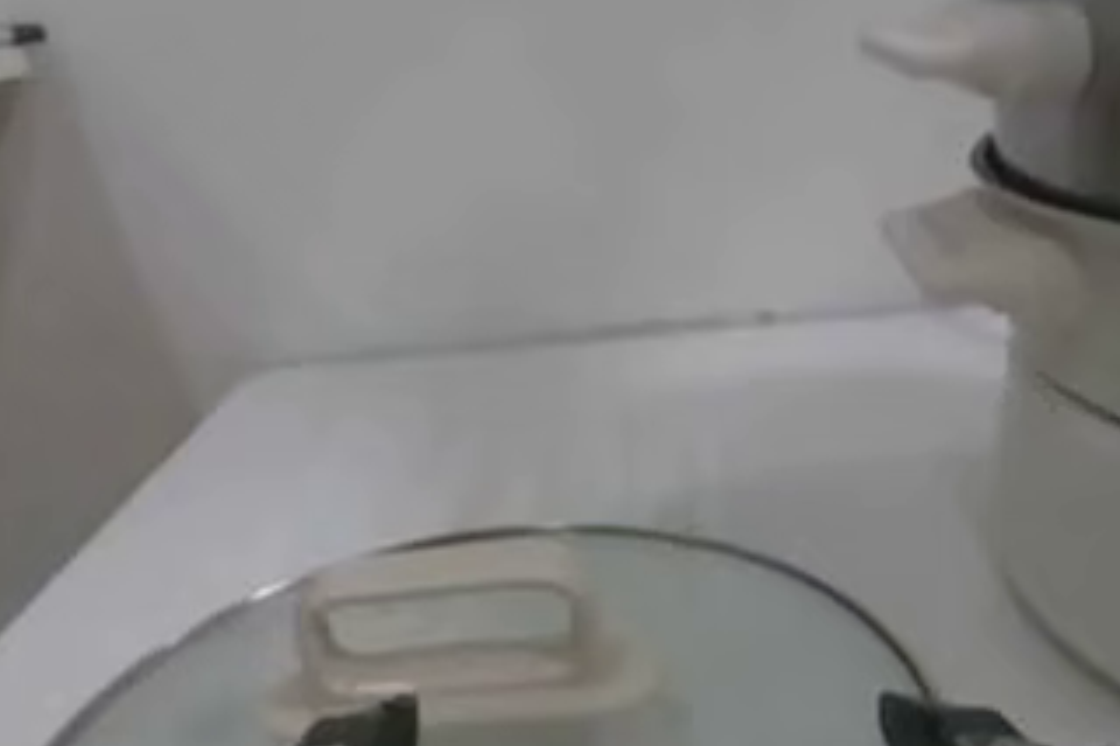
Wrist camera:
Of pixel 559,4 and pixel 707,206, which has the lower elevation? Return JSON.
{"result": "pixel 707,206"}
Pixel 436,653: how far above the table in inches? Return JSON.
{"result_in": 1.4}
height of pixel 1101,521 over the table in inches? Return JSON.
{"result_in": 2.3}
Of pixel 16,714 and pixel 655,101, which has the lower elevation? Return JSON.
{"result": "pixel 16,714"}
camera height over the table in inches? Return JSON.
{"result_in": 8.8}
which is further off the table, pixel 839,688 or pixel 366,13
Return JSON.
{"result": "pixel 366,13"}
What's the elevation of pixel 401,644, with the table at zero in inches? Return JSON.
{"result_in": 1.4}
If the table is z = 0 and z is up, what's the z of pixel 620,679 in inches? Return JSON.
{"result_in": 1.3}
